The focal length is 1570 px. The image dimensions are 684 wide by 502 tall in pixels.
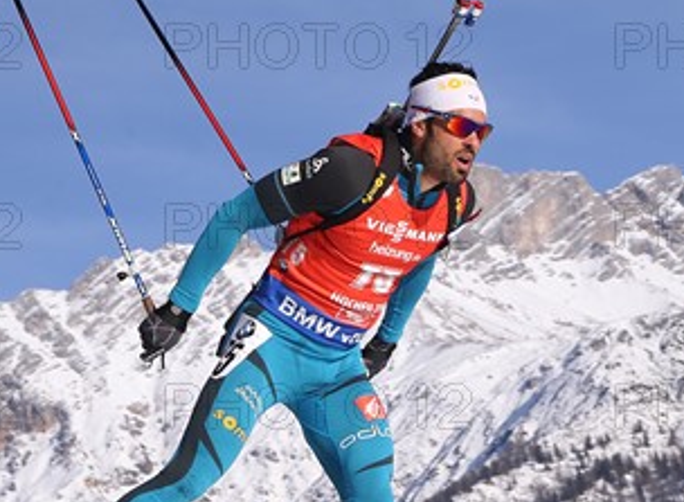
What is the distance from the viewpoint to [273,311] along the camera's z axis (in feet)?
29.9

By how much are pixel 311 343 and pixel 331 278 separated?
410mm

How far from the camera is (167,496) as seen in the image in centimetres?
860

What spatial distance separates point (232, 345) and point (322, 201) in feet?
3.46

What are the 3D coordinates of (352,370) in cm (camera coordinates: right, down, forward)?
(6, 71, 938)

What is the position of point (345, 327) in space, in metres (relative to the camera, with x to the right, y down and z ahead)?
(0.02, 0.45, 9.19)

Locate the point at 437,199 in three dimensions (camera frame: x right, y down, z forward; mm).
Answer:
(559, -302, 9211)

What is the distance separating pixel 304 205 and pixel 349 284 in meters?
0.64

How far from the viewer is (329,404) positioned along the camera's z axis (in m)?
9.19

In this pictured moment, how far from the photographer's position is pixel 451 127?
900cm

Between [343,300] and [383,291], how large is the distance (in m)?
0.33

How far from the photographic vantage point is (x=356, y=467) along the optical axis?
9113mm

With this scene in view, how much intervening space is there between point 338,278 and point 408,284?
102 centimetres

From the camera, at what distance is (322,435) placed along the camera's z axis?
9236 mm

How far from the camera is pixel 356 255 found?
9.02 metres

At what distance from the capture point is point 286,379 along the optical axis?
9119mm

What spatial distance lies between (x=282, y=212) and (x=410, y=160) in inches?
33.0

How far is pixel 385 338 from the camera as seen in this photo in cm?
1030
